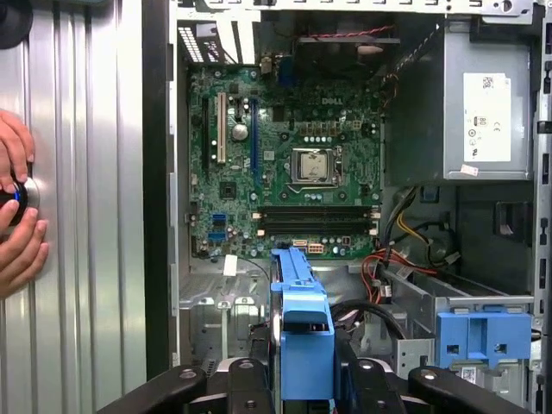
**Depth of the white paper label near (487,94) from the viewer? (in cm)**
29.8cm or so.

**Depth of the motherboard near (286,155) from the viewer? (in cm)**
43.1cm or so.

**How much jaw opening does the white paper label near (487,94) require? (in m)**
Approximately 0.041m.

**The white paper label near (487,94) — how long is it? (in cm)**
It comes to about 7.7cm.

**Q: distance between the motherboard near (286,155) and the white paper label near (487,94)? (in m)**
They're about 0.221m apart.

